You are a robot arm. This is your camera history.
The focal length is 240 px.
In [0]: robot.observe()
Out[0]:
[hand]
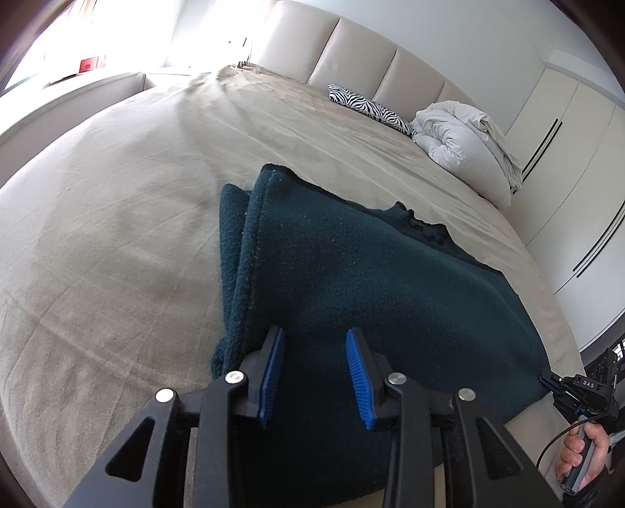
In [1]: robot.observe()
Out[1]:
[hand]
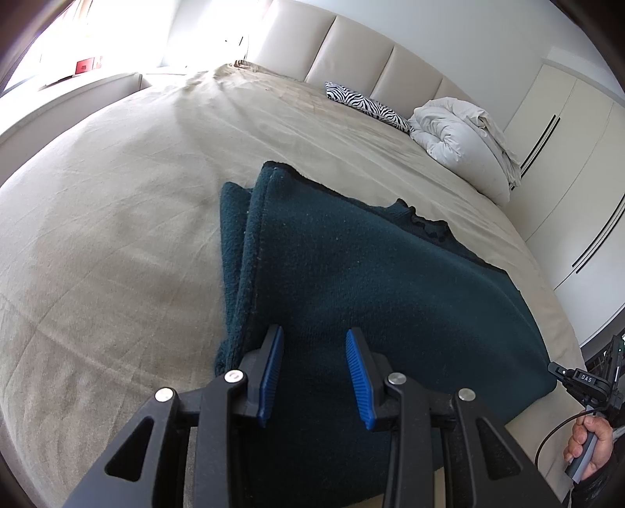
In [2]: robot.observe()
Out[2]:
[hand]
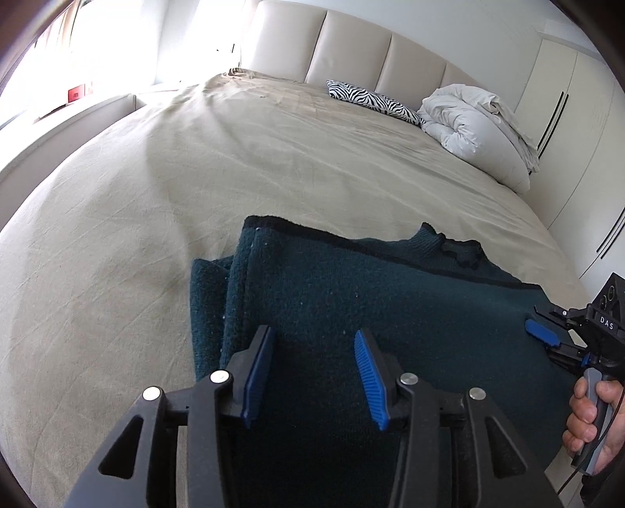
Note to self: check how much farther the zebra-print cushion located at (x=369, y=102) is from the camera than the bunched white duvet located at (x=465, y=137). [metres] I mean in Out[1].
about 0.320 meters
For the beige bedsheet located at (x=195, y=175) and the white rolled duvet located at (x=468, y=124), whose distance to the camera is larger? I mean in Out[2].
the white rolled duvet
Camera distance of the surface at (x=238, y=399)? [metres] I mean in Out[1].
about 0.068 meters
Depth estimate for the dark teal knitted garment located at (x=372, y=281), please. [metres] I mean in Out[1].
about 0.166 meters
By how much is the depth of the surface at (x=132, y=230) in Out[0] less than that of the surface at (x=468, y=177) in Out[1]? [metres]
0.841 meters
